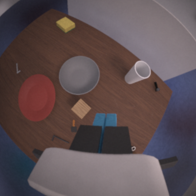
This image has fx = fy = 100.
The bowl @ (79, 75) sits 14.9 inches from the camera.
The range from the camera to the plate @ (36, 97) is 13.7 inches.
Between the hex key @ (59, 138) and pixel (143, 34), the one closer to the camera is the hex key @ (59, 138).
